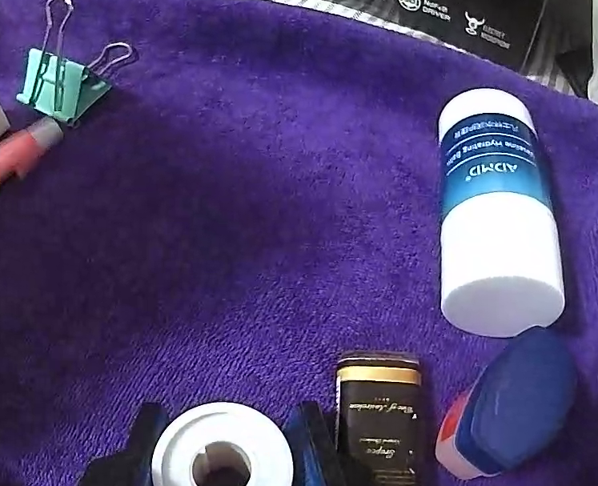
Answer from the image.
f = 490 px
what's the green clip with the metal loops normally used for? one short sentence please it's used to hold sheets of paper together.
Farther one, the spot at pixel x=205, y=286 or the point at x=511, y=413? The spot at pixel x=205, y=286
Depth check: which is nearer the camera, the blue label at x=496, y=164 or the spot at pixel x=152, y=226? The blue label at x=496, y=164
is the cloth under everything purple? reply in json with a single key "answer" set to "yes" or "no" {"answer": "yes"}
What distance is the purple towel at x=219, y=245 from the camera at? 15.2 centimeters
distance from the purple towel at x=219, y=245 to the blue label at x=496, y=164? 8.7 centimeters
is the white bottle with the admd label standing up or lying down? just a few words lying down
